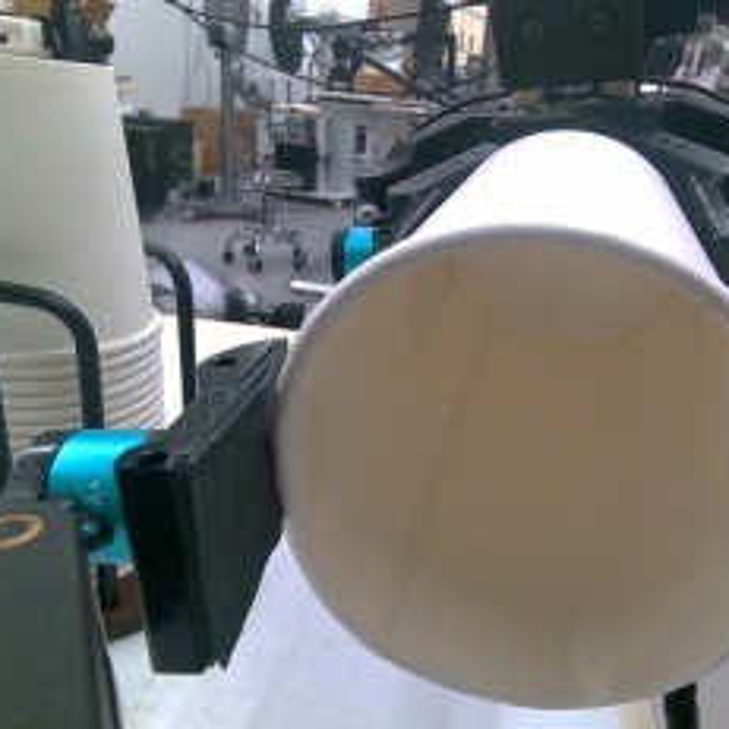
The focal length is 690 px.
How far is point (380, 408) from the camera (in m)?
0.11
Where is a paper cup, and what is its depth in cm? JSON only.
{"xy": [493, 531], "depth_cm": 11.7}
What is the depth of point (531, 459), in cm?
13.1
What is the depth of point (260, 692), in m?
0.24
